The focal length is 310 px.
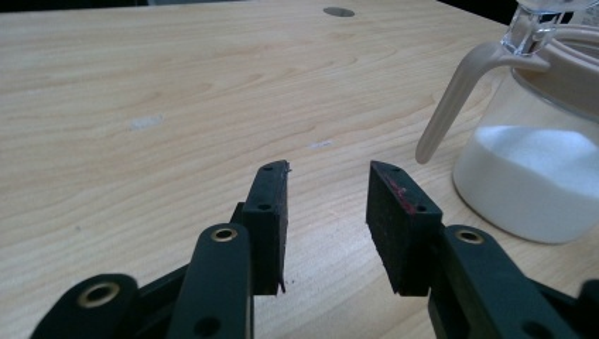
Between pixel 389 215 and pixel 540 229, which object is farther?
pixel 540 229

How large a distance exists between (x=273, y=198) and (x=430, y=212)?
3.9 centimetres

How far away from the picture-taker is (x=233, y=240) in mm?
66

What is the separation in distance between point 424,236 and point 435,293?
0.014 metres

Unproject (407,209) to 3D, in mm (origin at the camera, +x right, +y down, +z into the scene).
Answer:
(27, 10, 76)

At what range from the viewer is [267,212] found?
7.3 cm

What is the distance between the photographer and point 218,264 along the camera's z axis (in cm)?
5.9

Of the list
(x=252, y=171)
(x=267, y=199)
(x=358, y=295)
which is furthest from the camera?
(x=252, y=171)

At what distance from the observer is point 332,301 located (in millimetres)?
175

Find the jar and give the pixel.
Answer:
(536, 163)

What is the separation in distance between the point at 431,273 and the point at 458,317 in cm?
1.2

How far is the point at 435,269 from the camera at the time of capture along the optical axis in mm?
74

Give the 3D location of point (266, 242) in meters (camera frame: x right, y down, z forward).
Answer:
(-0.008, 0.018, 0.076)

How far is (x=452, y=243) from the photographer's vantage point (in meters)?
0.066

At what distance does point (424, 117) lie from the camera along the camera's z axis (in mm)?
341

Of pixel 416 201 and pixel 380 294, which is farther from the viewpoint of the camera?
pixel 380 294

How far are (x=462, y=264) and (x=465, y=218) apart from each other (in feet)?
0.633

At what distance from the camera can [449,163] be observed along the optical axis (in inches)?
10.96
